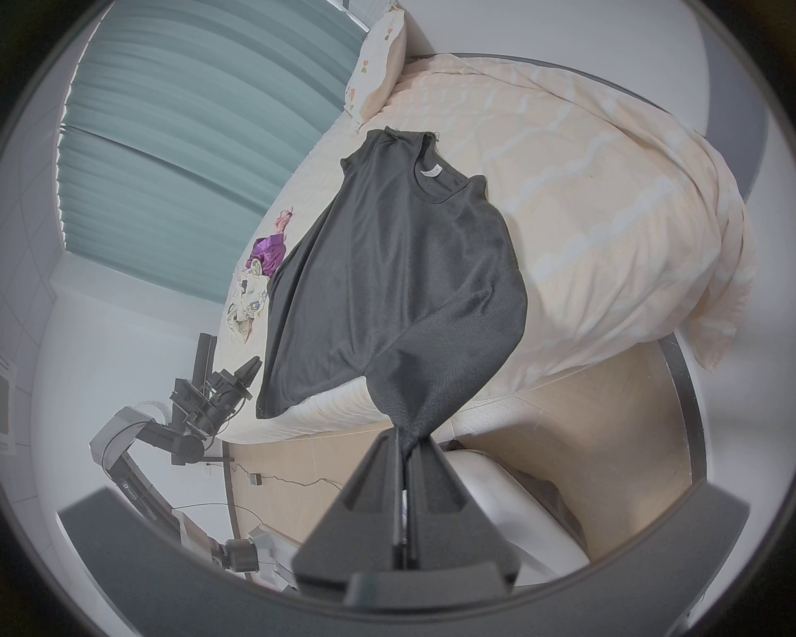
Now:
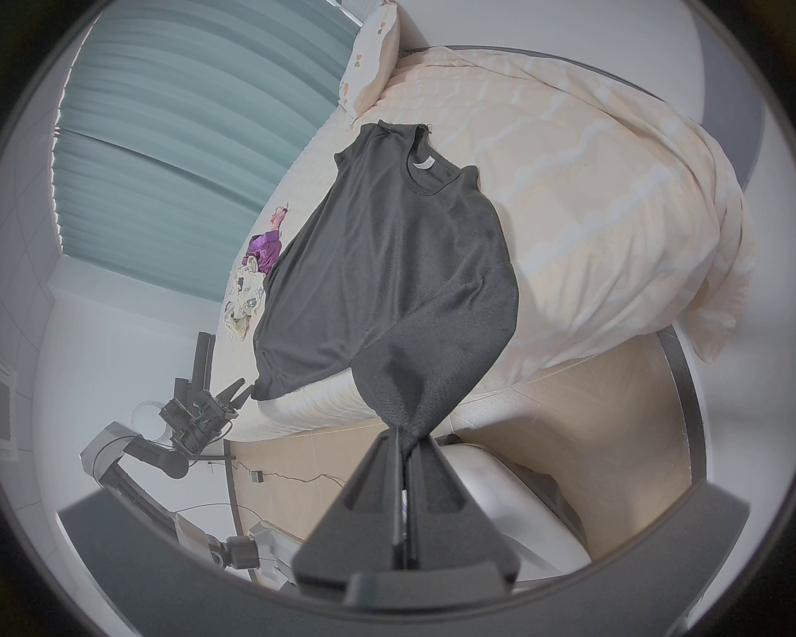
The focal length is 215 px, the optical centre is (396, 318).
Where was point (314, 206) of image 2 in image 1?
[320, 211]
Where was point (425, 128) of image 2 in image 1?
[433, 136]
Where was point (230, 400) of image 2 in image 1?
moved
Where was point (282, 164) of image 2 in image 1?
[286, 168]
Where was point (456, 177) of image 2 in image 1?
[464, 186]
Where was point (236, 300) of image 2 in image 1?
[239, 303]
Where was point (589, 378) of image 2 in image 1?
[591, 385]
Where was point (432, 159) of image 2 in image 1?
[439, 167]
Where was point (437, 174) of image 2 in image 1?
[445, 183]
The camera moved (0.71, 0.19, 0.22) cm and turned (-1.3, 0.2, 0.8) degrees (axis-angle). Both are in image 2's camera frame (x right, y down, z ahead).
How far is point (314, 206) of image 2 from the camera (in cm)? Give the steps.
Same point in image 1: (320, 211)
Lens distortion: too large to triangulate
Estimated depth: about 50.5 cm
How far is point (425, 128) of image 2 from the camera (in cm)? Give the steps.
Same point in image 1: (433, 136)
Lens distortion: too large to triangulate
Estimated depth: about 27.5 cm
